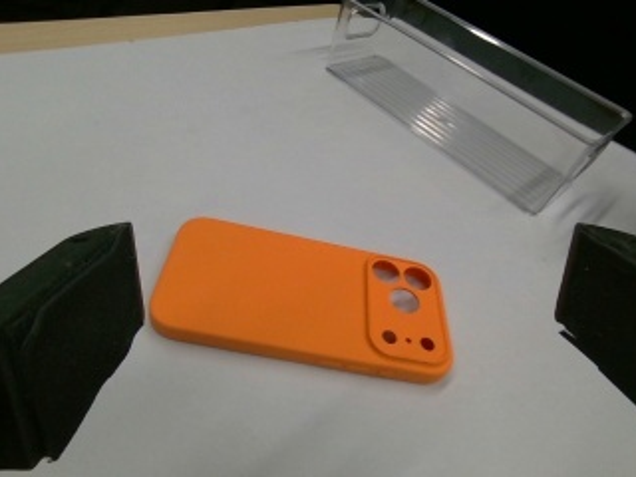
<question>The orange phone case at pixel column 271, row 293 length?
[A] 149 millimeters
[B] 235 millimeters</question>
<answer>[A]</answer>
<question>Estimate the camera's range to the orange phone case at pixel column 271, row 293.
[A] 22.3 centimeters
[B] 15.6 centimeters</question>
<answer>[A]</answer>
